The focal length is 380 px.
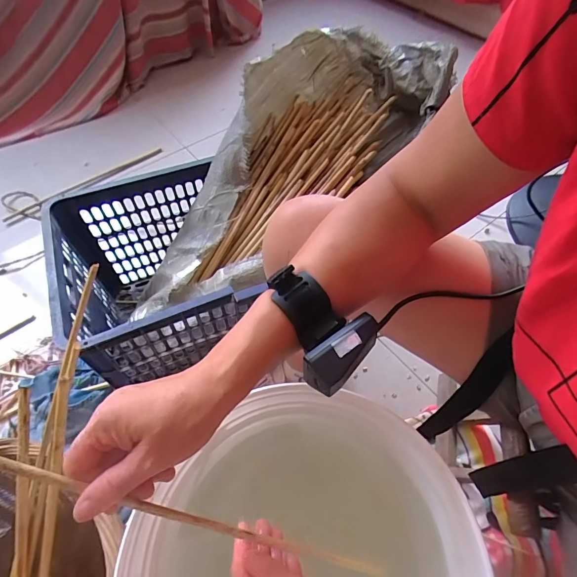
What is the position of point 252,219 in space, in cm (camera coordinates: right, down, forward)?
(-6.4, -12.5, 67.6)

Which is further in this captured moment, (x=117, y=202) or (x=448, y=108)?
(x=117, y=202)

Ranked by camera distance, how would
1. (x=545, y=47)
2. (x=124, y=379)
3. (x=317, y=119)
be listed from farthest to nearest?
(x=317, y=119) → (x=124, y=379) → (x=545, y=47)

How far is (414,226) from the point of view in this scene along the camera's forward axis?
12.33 inches

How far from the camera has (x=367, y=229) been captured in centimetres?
30.6

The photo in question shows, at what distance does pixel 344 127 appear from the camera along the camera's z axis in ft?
2.189

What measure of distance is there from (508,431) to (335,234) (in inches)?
14.35

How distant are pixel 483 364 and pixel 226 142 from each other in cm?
52.6

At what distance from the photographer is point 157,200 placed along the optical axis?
2.456 feet

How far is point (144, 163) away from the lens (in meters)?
1.161

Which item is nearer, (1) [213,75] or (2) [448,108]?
(2) [448,108]

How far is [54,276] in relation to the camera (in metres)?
0.567

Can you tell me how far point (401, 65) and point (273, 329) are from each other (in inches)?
21.62

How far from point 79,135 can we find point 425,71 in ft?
3.926

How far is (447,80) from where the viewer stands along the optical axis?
1.813 feet

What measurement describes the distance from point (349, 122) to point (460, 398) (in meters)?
0.488

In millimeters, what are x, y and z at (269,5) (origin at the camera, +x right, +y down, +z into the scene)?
(-89, -1329, 1772)

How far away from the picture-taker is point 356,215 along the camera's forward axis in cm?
31.6

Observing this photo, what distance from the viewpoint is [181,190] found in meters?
0.751

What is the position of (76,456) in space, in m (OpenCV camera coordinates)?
(-0.140, 0.111, 0.249)

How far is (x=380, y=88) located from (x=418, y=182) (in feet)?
1.524

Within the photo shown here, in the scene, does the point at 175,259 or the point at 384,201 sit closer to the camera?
the point at 384,201

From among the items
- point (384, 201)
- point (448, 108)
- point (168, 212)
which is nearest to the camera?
point (448, 108)
